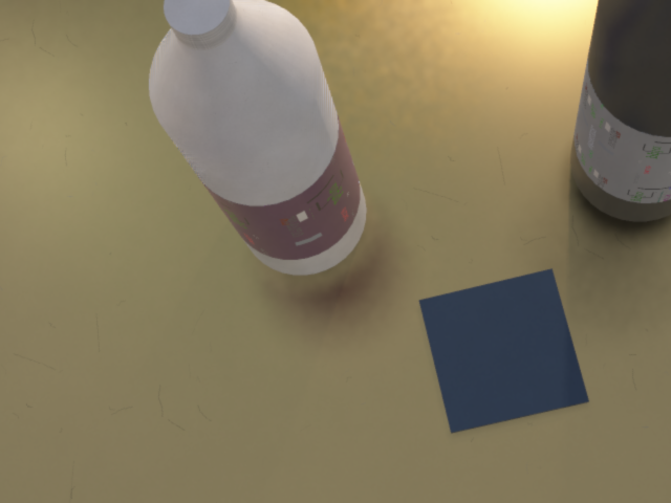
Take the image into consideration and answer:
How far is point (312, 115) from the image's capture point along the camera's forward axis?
1.972 feet

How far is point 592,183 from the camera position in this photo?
0.767 meters

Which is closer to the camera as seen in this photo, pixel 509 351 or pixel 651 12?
pixel 651 12

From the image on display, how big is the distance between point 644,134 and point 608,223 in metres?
0.153

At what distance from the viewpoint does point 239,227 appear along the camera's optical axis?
28.86 inches

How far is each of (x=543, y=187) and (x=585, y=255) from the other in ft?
0.179

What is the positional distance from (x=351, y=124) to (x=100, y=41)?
202 mm

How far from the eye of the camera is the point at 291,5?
0.868m

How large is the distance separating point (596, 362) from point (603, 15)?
26.6 centimetres

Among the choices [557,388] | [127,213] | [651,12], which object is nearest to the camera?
[651,12]

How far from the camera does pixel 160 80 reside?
583mm

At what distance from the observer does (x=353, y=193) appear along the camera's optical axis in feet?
2.464

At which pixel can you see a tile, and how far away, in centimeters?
[502, 351], 77.6 centimeters

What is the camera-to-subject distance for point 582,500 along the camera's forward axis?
2.460 ft

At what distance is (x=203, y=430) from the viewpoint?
2.598 feet

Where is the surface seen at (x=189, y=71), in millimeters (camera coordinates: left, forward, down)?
(68, 556, -84)

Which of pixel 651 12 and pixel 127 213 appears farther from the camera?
pixel 127 213

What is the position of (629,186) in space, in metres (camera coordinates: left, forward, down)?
(-0.179, 0.731, -0.040)

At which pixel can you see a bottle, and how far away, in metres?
(259,129), 0.580 metres
